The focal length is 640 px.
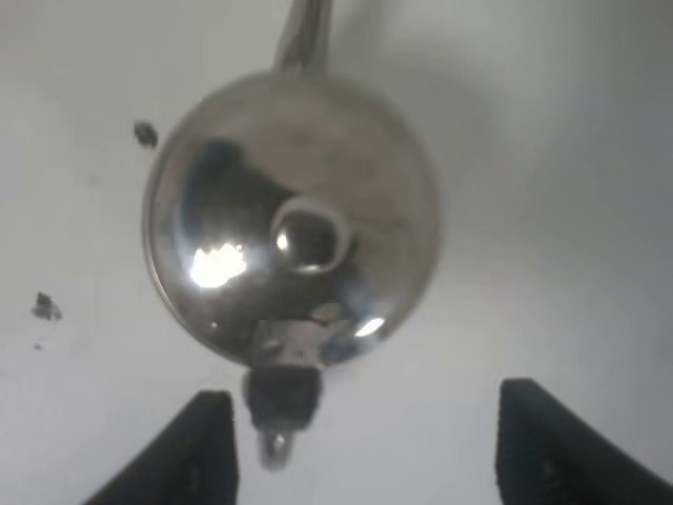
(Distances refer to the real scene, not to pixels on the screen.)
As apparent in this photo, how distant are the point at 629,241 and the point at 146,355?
20.8 centimetres

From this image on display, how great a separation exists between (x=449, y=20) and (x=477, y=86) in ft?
0.092

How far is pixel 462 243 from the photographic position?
26.8cm

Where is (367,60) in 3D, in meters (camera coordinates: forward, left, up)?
(0.251, -0.011, 0.075)

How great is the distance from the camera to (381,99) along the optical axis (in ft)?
0.807

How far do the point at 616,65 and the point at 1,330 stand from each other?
10.41 inches

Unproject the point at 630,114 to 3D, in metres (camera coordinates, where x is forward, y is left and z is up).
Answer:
(0.275, -0.124, 0.059)

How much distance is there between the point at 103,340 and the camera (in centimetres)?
24.3

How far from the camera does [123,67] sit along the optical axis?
234mm

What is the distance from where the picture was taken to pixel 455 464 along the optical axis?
0.276 metres

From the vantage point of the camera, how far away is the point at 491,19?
0.258 metres

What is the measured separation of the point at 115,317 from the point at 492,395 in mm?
158

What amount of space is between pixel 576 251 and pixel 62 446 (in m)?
0.222

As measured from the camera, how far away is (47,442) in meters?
0.243

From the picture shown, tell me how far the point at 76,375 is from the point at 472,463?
0.545 ft

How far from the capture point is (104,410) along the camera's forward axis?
24.6 cm

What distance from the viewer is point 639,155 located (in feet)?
0.914

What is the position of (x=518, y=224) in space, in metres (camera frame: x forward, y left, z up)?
(0.272, -0.076, 0.012)
